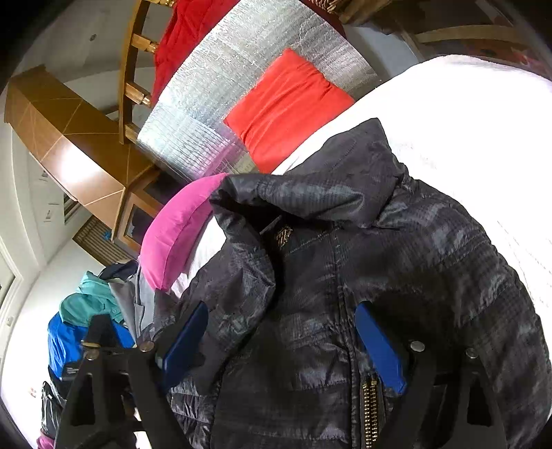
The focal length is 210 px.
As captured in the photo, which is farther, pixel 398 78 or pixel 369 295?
pixel 398 78

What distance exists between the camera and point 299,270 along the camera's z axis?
192mm

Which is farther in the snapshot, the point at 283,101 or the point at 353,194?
the point at 283,101

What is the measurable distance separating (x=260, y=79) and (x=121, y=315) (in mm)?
1015

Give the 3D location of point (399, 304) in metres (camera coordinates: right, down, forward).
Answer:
(0.071, 0.037, 0.109)

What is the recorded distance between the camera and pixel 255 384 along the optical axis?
14.2cm

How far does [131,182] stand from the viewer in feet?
2.427

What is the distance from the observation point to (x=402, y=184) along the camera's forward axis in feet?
0.475

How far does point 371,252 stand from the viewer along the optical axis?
0.484ft

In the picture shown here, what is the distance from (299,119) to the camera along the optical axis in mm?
538

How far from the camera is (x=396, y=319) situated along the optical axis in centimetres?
10.4

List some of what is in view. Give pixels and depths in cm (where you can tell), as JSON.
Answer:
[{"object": "white bed", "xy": [465, 111]}, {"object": "silver quilted panel", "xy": [240, 68], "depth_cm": 57.5}, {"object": "pink pillow", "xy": [173, 234], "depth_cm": 48.4}, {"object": "jacket", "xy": [414, 249], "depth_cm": 12.2}, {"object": "red pillow", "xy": [287, 107], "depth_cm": 55.1}]

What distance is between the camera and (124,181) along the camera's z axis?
728mm

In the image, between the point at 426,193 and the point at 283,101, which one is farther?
the point at 283,101

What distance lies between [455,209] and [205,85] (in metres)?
0.873

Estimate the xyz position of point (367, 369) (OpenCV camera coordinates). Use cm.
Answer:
(4.8, 6.9, 9.4)

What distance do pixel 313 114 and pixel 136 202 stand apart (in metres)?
0.788

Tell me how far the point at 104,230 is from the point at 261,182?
13.909 ft
